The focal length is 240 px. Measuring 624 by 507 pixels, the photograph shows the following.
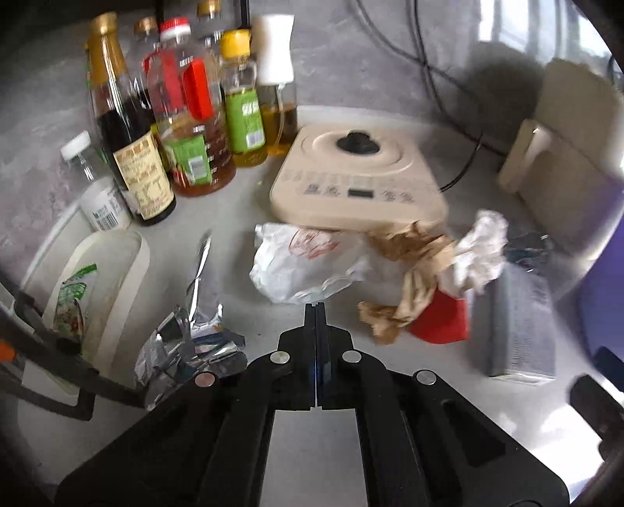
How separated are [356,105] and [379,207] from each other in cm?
22.8

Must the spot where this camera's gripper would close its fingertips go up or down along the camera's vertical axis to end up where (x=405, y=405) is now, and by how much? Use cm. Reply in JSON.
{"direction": "down", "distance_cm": 1.9}

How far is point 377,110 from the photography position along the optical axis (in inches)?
12.79

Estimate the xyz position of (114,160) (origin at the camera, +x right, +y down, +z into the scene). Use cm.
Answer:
(-19.6, -8.9, 16.6)

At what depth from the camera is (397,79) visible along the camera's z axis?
278 millimetres

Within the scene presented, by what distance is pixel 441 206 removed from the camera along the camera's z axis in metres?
0.203

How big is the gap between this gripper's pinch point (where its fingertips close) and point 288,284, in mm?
41

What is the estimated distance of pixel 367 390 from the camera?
0.205 ft

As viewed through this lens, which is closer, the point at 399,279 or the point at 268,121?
the point at 399,279

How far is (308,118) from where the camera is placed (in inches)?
13.46

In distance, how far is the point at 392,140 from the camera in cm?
30.0

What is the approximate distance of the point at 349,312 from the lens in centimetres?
16.7

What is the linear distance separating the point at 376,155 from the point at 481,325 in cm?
21.9

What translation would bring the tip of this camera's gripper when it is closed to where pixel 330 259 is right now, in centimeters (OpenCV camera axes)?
(1.5, -2.8, 4.9)

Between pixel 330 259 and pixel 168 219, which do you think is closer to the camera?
pixel 330 259

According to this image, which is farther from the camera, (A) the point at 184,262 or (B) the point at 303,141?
(B) the point at 303,141

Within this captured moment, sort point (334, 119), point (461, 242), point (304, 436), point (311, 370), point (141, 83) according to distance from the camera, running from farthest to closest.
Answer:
point (334, 119)
point (141, 83)
point (461, 242)
point (304, 436)
point (311, 370)

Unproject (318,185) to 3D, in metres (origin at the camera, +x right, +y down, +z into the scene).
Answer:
(0.007, -0.062, 0.224)

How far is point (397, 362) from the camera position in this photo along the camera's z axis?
0.141 meters

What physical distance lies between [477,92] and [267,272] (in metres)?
0.415

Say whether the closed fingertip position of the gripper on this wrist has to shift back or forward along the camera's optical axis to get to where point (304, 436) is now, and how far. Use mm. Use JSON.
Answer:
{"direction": "back", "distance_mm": 19}

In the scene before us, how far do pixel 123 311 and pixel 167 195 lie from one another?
0.139 metres

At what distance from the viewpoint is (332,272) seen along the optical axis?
0.548 feet

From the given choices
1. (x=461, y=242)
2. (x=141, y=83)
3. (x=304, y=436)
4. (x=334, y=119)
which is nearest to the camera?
(x=304, y=436)

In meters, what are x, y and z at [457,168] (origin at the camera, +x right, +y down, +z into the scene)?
(0.231, -0.131, 0.314)

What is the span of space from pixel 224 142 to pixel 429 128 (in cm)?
30.8

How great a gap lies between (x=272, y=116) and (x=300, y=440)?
34.5cm
